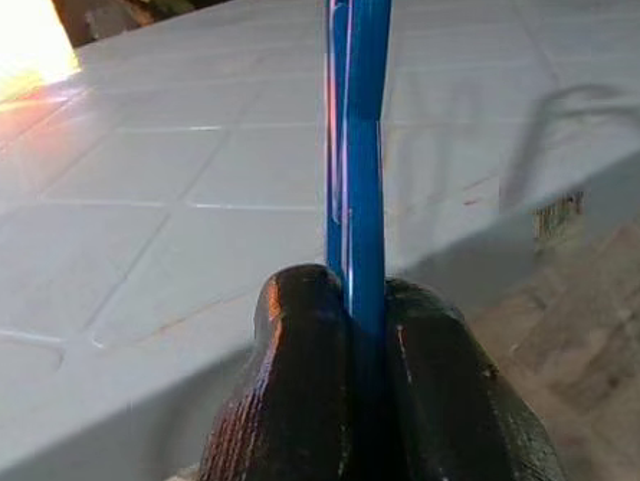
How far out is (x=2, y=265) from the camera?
0.971ft

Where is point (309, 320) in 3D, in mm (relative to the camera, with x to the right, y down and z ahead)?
(-1, 10, 75)

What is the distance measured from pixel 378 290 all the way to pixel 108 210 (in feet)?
0.918

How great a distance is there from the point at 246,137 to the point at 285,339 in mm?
330

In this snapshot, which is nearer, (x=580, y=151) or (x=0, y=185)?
(x=580, y=151)

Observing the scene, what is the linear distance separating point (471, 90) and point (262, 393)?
0.370 m

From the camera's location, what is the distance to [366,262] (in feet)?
0.280

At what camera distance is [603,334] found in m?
1.136

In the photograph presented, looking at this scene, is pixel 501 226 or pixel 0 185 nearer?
pixel 501 226

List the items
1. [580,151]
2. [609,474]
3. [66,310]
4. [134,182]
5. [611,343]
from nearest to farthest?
1. [66,310]
2. [580,151]
3. [134,182]
4. [609,474]
5. [611,343]

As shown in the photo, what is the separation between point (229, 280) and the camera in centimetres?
24.6

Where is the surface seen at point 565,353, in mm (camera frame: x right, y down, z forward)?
(469, 216, 1113)

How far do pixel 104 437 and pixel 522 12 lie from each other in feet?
1.760

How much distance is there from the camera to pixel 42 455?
7.20 inches

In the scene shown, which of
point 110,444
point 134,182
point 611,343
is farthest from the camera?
point 611,343

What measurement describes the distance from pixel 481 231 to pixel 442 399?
0.198m

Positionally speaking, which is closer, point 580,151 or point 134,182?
point 580,151

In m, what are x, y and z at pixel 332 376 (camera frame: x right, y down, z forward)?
(0.001, 0.015, 0.066)

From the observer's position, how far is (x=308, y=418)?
6.1 cm

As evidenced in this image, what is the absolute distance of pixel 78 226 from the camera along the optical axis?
31.9cm

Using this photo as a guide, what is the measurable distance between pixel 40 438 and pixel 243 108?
1.014 feet

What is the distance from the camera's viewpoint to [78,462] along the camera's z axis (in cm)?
18.8

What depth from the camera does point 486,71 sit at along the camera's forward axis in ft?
1.399
